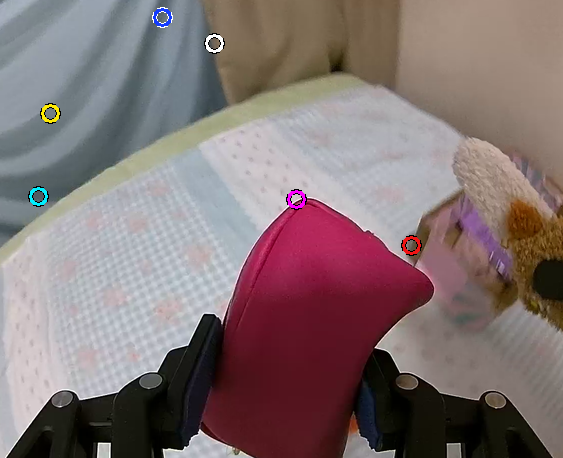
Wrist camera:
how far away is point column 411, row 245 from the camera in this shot Point column 411, row 245 has a depth from the camera of 0.398 m.
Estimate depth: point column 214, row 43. From the lens, point column 214, row 43 is about 0.649 m away.
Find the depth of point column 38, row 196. The camera is separated from point column 38, row 196 by 0.702 m.
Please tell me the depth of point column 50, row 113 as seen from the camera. The estimated depth of point column 50, row 113 from the camera is 0.611 m.
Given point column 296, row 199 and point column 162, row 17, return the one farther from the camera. In this photo, of point column 296, row 199 and point column 162, row 17, the more distant one is point column 162, row 17.
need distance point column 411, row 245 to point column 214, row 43 The segment joining point column 411, row 245 and point column 214, row 43 has a length of 0.640 m.
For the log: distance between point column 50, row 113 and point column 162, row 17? In the real scene, point column 50, row 113 and point column 162, row 17 are separated by 0.398 m, point to point.
